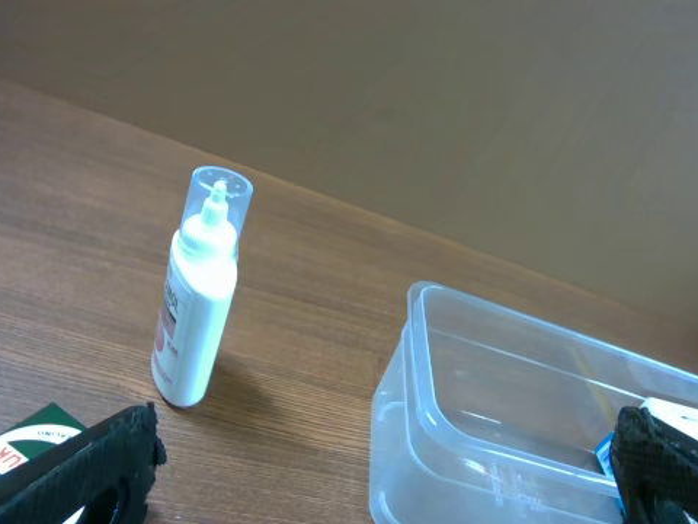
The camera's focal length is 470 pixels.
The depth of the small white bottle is twenty-three centimetres.
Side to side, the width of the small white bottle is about three centimetres.
